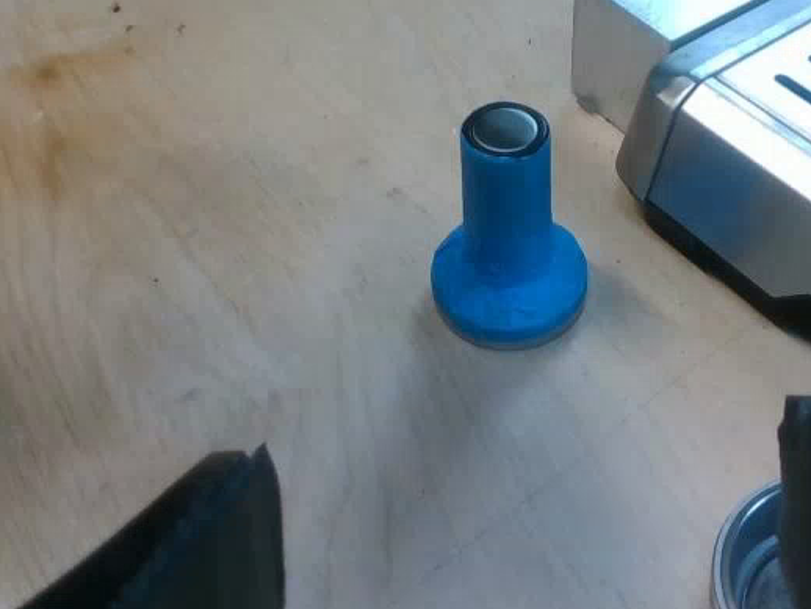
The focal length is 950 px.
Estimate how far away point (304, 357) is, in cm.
30.0
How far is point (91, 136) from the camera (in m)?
0.37
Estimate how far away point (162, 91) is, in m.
0.39
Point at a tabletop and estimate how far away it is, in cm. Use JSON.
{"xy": [187, 169], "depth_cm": 35.7}
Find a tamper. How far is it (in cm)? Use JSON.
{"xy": [506, 255], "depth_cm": 28.3}
